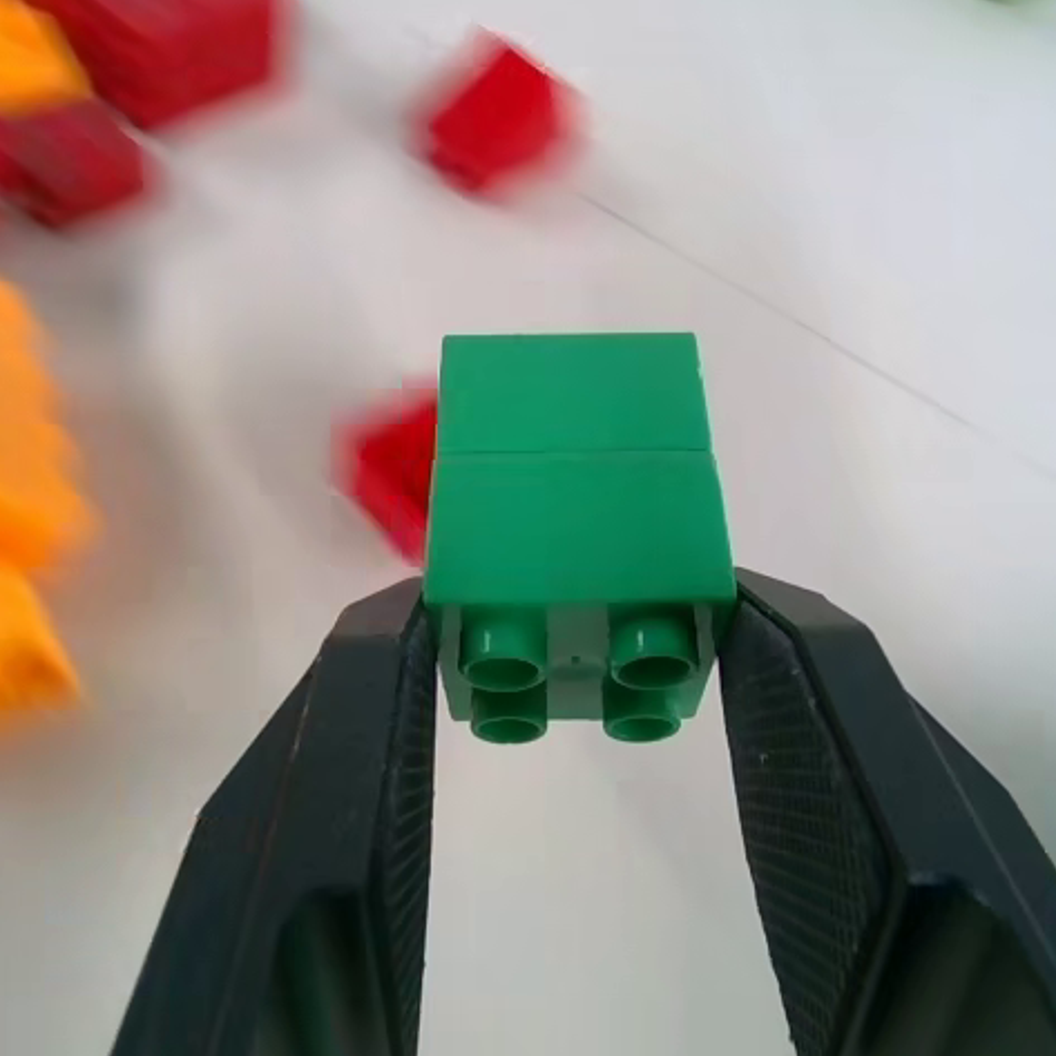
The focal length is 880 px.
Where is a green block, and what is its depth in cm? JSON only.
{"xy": [581, 588], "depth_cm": 8.8}
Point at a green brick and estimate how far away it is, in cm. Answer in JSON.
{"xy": [516, 391], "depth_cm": 10.3}
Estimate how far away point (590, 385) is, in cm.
10.4
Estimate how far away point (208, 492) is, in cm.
19.8
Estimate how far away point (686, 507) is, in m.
0.093
